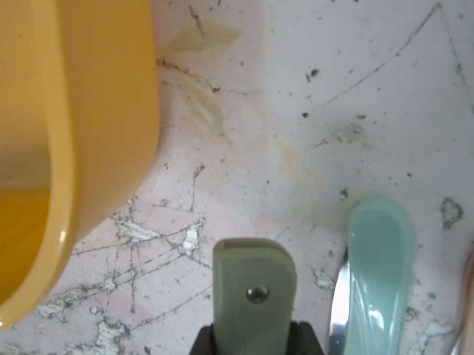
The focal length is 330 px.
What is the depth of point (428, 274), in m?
0.121
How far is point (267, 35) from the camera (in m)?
0.119
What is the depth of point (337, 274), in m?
0.129
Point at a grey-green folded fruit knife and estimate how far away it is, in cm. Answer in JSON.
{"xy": [252, 275], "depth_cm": 8.5}
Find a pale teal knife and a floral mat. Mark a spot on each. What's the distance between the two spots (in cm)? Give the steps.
Pale teal knife: pixel (375, 275), depth: about 11.7 cm
Floral mat: pixel (446, 21), depth: about 10.6 cm
Difference in the image plane: about 8.2 cm
Depth difference = 11.7 - 10.6 = 1.1 cm
Distance = sqrt(difference in the image plane^2 + depth difference^2) = sqrt(8.2^2 + 1.1^2) = 8.3 cm
